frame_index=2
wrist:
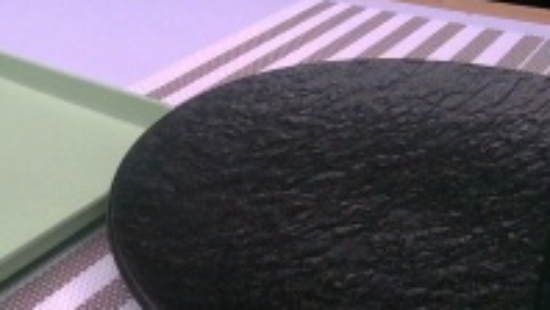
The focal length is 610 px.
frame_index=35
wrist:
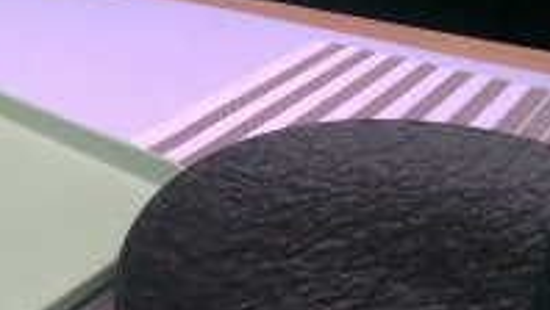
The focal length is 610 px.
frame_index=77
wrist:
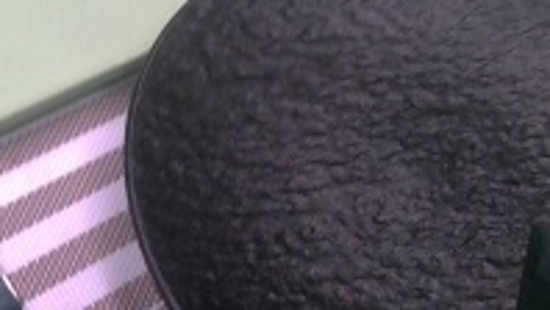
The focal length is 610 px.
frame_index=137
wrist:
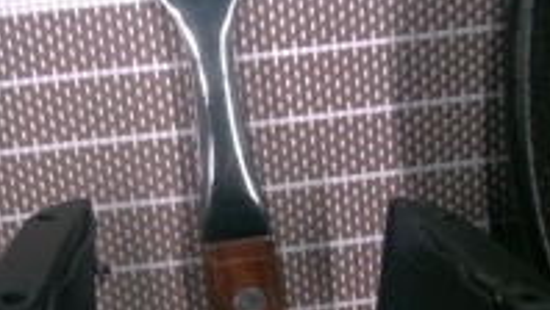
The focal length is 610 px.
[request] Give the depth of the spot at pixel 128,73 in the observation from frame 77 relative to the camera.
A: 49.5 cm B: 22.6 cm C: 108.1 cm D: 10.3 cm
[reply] B
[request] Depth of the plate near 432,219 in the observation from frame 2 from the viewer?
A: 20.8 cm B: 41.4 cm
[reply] A
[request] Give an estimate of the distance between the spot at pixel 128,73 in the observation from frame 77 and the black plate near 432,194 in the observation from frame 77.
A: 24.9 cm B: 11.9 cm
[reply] B
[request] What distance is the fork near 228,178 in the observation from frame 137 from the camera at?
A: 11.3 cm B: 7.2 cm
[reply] A
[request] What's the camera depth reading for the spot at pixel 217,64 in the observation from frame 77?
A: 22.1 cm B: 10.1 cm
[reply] A
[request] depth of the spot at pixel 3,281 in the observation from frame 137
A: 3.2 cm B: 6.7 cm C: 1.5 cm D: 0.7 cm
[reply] B
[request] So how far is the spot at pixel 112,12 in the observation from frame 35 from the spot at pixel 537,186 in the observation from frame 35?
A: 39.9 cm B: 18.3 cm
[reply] A
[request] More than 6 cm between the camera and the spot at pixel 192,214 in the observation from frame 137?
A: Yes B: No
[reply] A
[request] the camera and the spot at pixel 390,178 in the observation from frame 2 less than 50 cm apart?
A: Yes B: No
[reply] A
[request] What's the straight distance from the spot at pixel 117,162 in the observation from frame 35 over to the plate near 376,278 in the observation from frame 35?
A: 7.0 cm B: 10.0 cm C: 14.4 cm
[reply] C
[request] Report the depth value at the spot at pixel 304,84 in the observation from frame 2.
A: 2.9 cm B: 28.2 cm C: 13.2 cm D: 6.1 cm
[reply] B
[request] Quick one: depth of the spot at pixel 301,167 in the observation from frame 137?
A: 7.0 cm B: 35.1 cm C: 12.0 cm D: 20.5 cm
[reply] C
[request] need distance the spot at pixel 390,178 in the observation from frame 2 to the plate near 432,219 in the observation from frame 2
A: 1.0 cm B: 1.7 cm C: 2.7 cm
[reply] C
